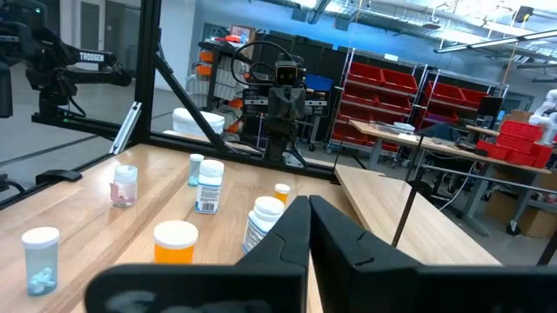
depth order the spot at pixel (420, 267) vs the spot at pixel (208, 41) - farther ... spot at pixel (208, 41)
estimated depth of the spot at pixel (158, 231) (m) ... 0.291
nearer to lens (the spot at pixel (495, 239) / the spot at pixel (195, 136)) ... spot at pixel (195, 136)
